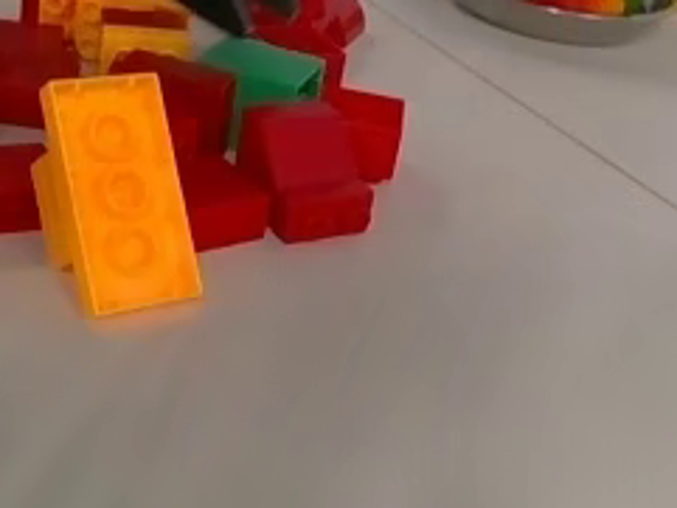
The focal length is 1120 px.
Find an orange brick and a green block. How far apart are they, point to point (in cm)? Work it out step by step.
Orange brick: pixel (122, 209), depth ~ 30.6 cm
Green block: pixel (271, 74), depth ~ 39.4 cm
Difference across the image ~ 6.0 cm
Depth difference = 39.4 - 30.6 = 8.8 cm
Distance = sqrt(difference across the image**2 + depth difference**2) = sqrt(6.0**2 + 8.8**2) = 10.7 cm
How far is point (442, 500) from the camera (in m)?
0.258
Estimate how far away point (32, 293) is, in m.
0.309
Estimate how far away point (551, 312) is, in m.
0.340
